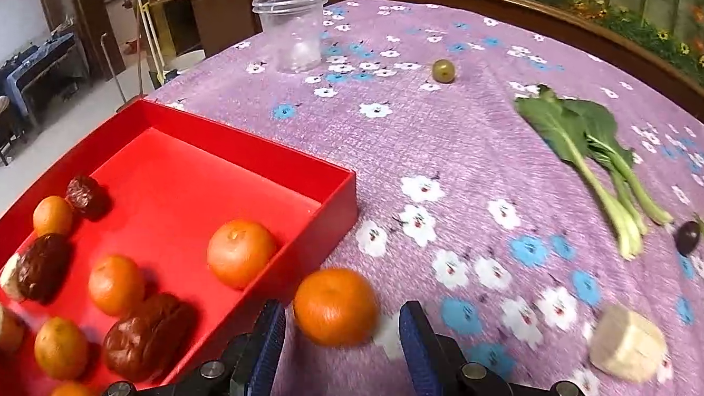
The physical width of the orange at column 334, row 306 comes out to 3.3 centimeters.
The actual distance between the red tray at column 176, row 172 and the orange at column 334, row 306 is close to 16.4 centimeters.
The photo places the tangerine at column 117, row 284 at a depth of 12.6 centimeters.
